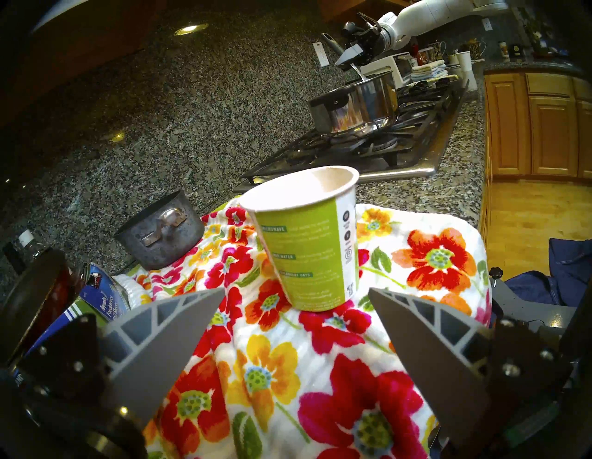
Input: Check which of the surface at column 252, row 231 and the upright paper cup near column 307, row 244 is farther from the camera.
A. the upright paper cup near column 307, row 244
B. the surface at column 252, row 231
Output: B
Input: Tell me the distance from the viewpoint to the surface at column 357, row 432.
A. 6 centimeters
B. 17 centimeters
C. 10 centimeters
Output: C
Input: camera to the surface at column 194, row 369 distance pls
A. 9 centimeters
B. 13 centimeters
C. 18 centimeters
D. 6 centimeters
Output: C
